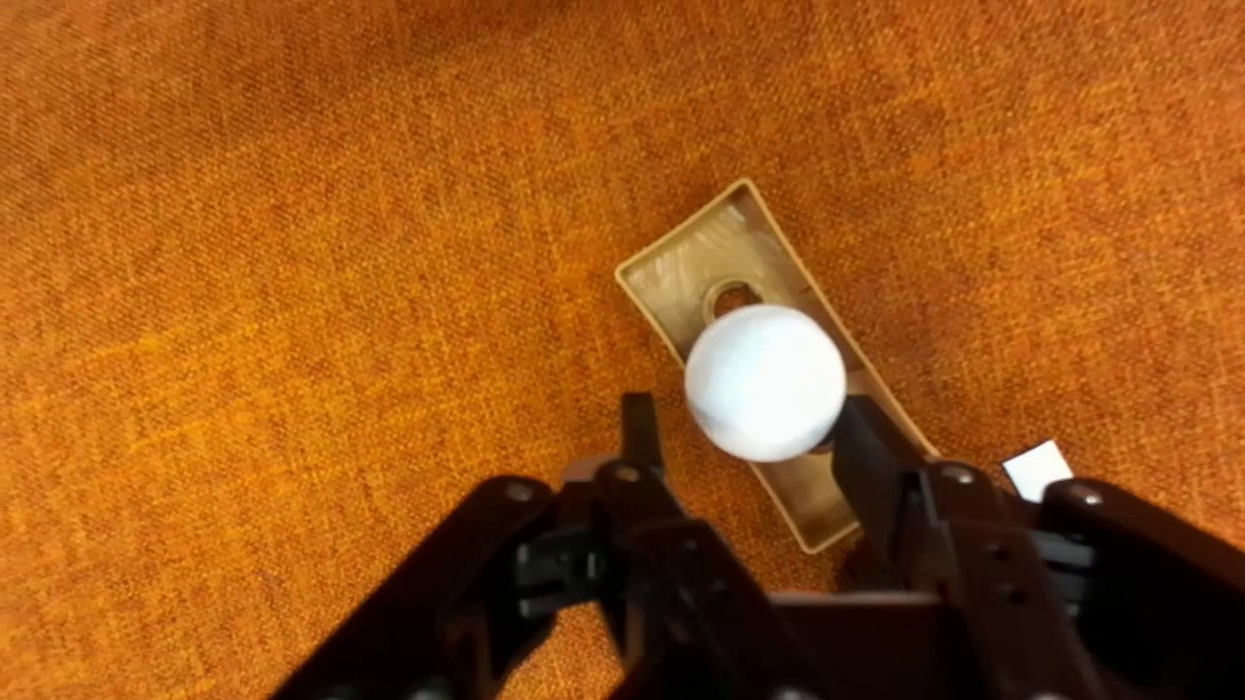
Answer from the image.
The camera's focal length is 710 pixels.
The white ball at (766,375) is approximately 3.6 cm in width.
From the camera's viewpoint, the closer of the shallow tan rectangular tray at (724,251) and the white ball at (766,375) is the white ball.
